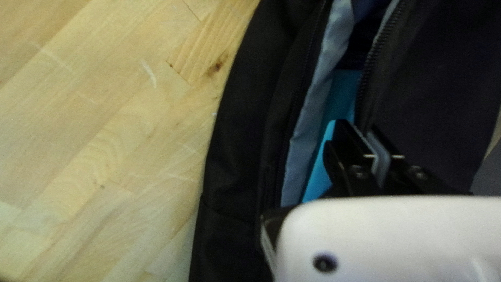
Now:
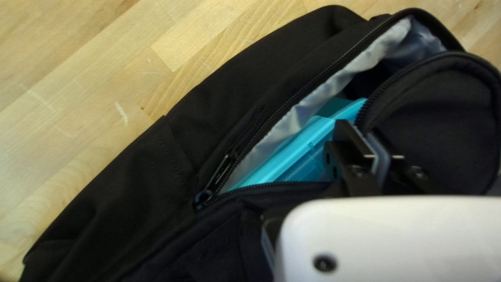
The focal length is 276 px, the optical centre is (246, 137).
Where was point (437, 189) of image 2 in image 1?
on the gripper
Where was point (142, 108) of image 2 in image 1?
[170, 65]
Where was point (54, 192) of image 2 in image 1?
[83, 171]
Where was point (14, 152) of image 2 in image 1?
[34, 126]
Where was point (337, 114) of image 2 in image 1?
moved
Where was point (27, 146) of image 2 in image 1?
[48, 117]
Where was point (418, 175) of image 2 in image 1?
on the gripper
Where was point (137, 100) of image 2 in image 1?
[165, 57]
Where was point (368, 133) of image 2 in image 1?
on the gripper
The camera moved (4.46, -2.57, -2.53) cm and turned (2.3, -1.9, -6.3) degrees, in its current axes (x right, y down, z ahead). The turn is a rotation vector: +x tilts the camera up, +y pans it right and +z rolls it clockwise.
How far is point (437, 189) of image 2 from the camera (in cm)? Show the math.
Match in image 1: it moves with the camera, so can't triangulate
Estimated depth ≈ 10.6 cm
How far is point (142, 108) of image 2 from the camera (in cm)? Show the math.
Match in image 1: (170, 65)
Lens distortion: small
Corrected for the turn = (170, 65) rotated by (-2.3, 1.9, 6.3) degrees = (188, 70)
Disparity in x = 188 - 142 = 46 px
Pixels from centre = 188 - 246 = -58 px
Depth = (focal length × move right - pixels from centre × move ahead) / disparity = (276 × 4.46 - (-58) × (-2.53)) / 46 = (1230.96 - 146.74) / 46 = 1084.22 / 46 = 23.6 cm
